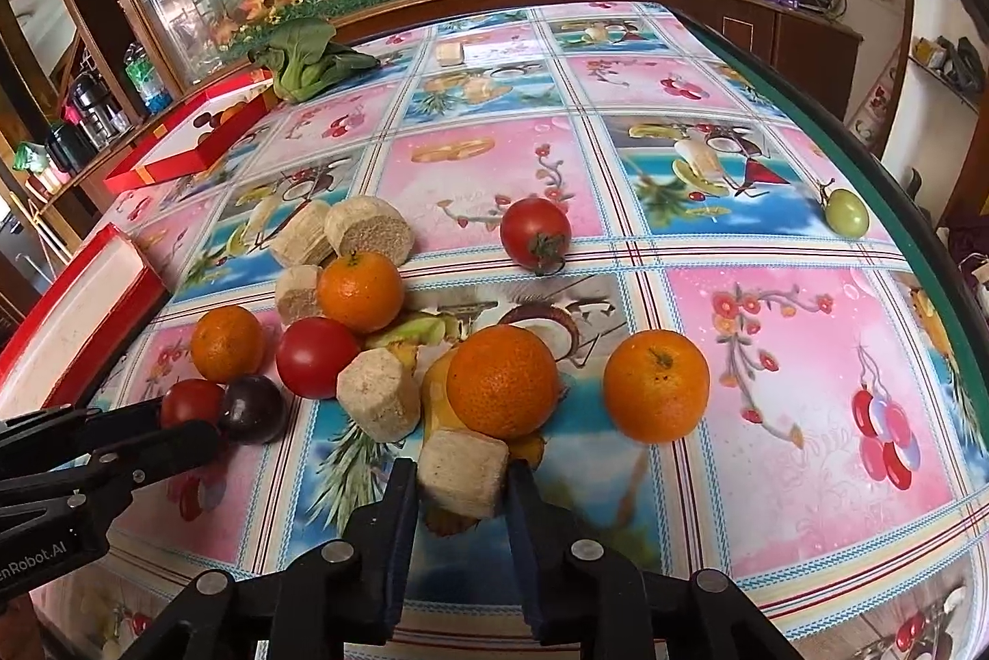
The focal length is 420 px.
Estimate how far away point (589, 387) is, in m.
0.142
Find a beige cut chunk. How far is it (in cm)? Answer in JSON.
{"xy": [464, 472], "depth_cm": 11.2}
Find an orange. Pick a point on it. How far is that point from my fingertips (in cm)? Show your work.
Where the fingertips would meet: at (461, 479), depth ≈ 12.9 cm
Orange: at (503, 382), depth ≈ 11.9 cm
Ahead = object depth − fingertip depth = 11.9 − 12.9 = -1.0 cm
Right of the fingertips ≈ 1.2 cm
Down from the fingertips ≈ -3.1 cm
Distance = √(ahead² + right² + down²) = √((-1.0)² + 1.2² + (-3.1)²) = 3.5 cm
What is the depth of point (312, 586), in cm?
6.5
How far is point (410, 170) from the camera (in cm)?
24.1
